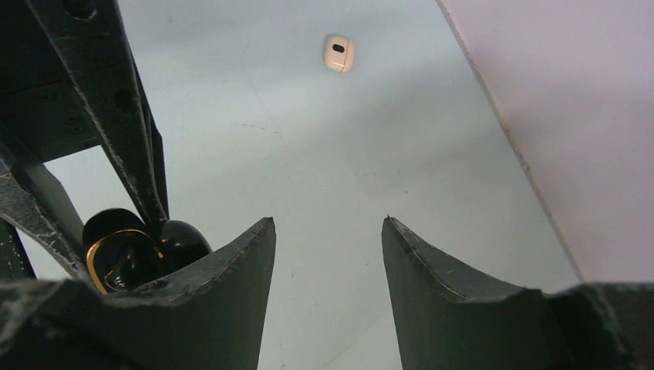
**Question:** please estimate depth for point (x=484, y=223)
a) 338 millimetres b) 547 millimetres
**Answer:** b

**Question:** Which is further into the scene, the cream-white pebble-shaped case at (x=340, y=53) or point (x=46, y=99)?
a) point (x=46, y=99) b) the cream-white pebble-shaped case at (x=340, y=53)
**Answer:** b

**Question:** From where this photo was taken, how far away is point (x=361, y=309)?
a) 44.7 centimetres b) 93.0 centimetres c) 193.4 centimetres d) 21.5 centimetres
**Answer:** a

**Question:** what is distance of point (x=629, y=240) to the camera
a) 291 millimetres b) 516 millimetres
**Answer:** b

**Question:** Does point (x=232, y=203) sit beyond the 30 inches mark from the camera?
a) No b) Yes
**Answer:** a

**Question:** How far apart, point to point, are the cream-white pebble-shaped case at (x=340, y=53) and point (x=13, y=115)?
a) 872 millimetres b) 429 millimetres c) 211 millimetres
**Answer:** b

